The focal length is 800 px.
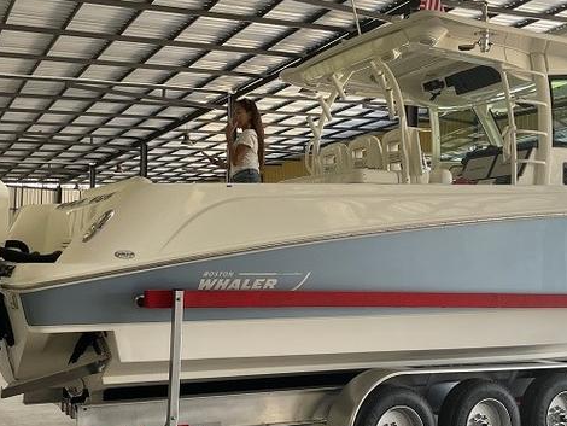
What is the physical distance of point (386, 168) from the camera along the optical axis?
5.36m

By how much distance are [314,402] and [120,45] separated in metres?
9.86

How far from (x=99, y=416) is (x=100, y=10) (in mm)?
8733

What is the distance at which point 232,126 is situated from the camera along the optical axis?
5.04 m

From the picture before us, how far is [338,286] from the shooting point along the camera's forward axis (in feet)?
13.9

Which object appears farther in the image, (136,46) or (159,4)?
(136,46)

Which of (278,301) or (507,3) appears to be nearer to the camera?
(278,301)

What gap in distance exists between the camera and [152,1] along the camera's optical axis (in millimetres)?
11186

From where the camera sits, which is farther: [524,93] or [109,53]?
[109,53]

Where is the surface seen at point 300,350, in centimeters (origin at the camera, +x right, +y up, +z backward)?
(9, -73, -427)

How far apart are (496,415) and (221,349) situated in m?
1.91

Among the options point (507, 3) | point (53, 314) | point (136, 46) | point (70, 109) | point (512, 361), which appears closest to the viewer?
point (53, 314)

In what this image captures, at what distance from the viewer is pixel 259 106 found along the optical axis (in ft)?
54.0

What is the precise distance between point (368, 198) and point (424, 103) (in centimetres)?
214

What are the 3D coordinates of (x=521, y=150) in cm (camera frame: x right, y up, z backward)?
(161, 42, -537)

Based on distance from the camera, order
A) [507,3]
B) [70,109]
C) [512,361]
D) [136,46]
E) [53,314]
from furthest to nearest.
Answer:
[70,109]
[136,46]
[507,3]
[512,361]
[53,314]

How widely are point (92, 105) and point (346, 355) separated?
1411 centimetres

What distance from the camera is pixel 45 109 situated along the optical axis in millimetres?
17866

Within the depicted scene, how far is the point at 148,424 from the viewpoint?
3.98 metres

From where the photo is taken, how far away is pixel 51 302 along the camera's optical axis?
12.1 feet

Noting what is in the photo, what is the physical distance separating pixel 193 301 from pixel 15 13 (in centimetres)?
914

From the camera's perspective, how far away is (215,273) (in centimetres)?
393

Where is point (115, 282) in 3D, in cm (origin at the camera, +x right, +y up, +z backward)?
(-78, -33, -376)
